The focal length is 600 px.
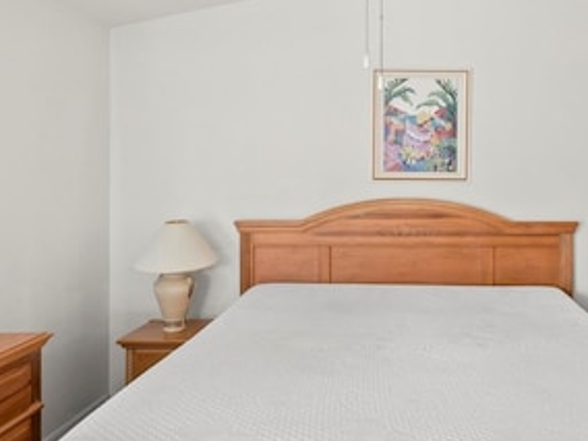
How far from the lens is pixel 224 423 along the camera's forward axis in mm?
1698

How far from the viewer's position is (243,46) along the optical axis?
3.66 metres

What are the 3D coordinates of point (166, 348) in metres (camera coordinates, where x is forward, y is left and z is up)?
(3.32, 0.62, -0.65)

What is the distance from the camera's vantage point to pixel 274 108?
144 inches

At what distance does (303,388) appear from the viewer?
75.7 inches

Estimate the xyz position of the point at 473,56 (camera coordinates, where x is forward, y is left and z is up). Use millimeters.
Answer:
(3411, -1084, 988)

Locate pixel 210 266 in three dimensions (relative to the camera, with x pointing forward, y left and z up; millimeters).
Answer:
(3507, 438, -241)

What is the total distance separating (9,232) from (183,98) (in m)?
1.26

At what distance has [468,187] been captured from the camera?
349cm

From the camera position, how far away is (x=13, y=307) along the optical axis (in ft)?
9.96

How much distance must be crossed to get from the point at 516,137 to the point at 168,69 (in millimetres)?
2151

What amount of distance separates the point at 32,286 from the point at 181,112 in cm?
127

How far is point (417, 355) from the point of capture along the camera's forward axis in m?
2.22

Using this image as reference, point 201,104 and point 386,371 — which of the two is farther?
point 201,104

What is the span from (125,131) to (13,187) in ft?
3.11

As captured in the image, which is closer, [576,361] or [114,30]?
[576,361]

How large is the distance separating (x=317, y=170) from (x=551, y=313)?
1597 mm

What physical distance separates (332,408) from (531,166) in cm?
228

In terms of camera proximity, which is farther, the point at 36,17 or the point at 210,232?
the point at 210,232

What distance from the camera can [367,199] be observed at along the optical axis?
3.60m

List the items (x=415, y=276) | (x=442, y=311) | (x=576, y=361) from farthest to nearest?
(x=415, y=276) > (x=442, y=311) > (x=576, y=361)

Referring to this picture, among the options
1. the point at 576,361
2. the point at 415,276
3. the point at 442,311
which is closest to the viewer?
the point at 576,361

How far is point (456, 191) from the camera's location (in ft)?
11.5
